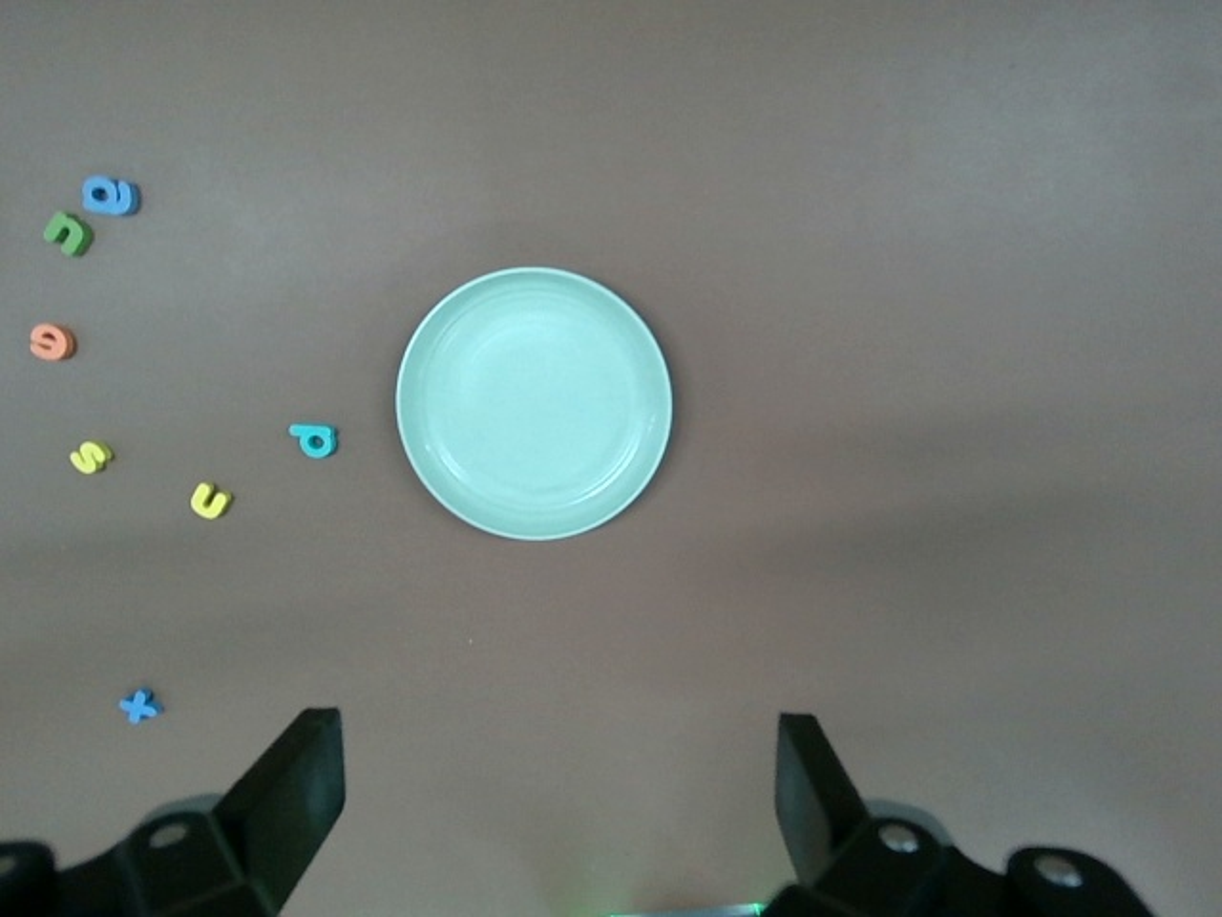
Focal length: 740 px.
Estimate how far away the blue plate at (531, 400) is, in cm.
53.9
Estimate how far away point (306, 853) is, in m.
0.131
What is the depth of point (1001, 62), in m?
0.516
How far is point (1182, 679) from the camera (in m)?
0.623
